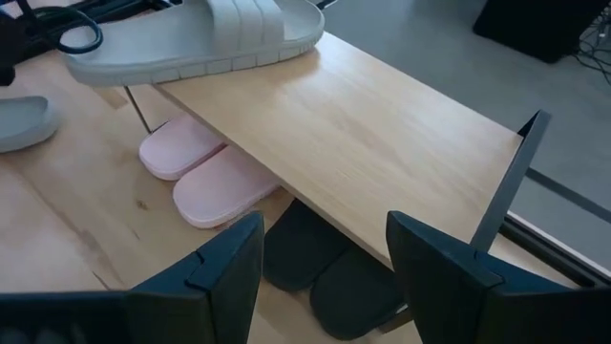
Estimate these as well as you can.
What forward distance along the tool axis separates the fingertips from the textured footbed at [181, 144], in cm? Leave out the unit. 31.2
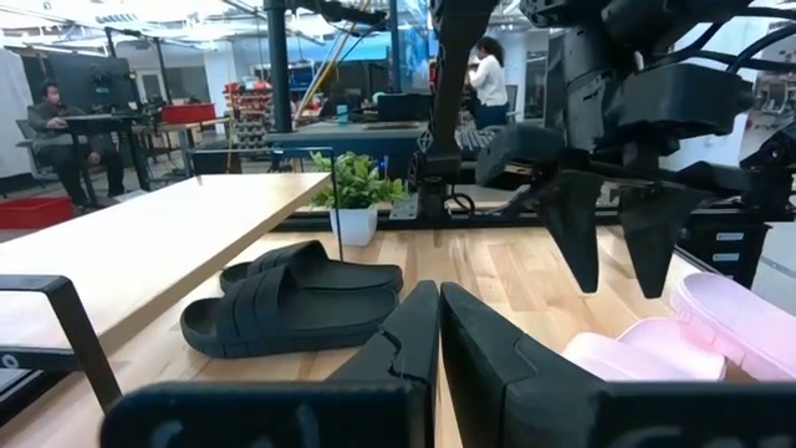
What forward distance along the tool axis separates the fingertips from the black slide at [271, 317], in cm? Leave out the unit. 27.5
